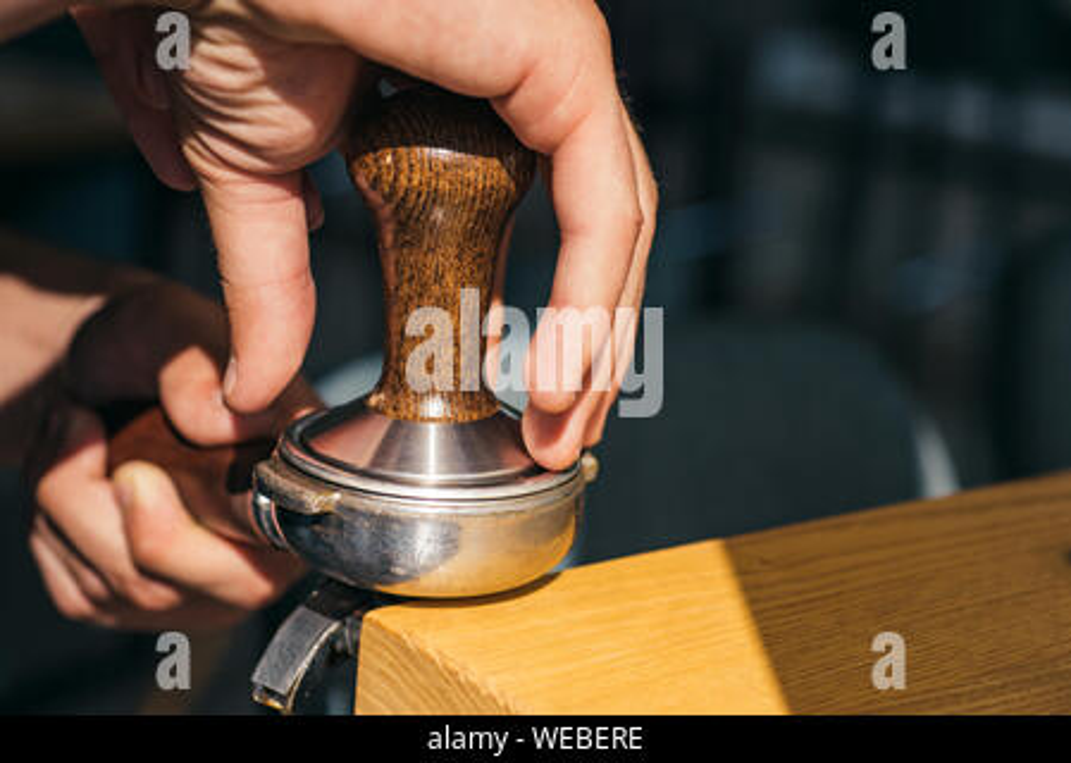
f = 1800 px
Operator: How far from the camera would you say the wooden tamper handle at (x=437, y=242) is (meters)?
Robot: ~0.381 m
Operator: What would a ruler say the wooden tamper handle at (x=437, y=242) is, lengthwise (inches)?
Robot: ~2.7 in
